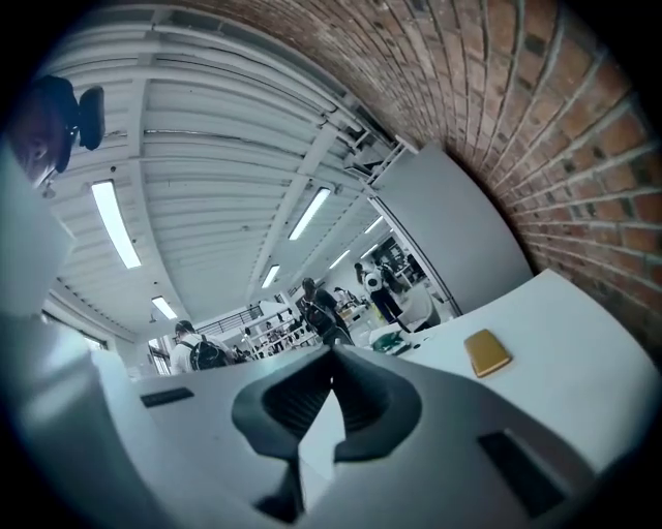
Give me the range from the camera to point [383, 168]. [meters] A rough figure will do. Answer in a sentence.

It's roughly 1.5 m from the lens.

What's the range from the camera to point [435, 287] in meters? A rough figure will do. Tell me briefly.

0.9 m or so.

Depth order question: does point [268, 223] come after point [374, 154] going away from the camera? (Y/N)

Y

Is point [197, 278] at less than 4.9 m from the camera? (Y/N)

Y

